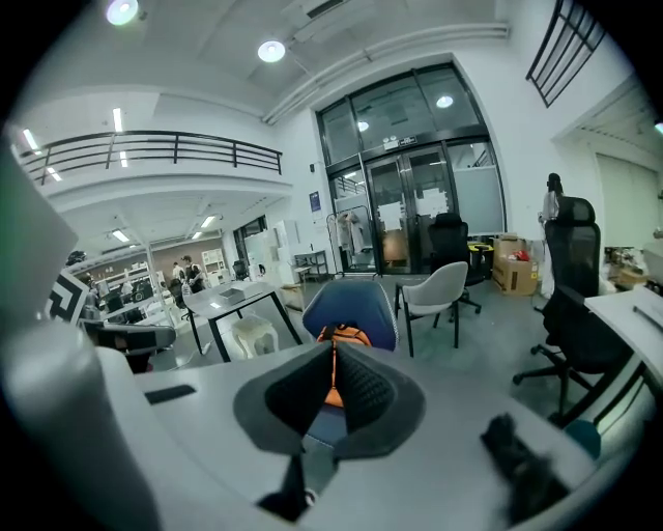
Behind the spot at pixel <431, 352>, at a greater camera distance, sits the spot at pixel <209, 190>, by 1.20 m.
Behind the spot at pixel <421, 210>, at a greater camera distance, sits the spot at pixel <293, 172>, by 1.04 m.
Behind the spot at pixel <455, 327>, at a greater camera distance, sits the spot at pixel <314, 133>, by 2.12 m.
